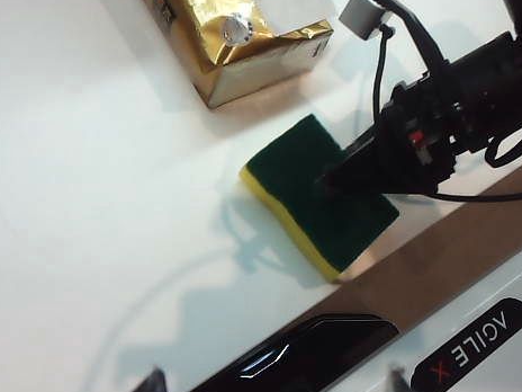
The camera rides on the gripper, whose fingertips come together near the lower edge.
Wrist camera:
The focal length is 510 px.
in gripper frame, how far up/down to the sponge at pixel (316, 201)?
Down 107 mm
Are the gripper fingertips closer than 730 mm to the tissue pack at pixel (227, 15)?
Yes
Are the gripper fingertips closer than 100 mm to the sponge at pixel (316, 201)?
No
